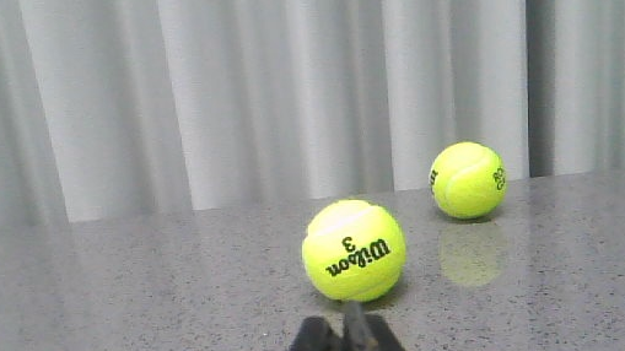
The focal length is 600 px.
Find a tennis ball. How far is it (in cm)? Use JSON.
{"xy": [354, 250], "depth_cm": 36.9}
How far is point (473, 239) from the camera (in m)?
0.49
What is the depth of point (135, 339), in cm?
38.6
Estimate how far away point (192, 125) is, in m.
0.65
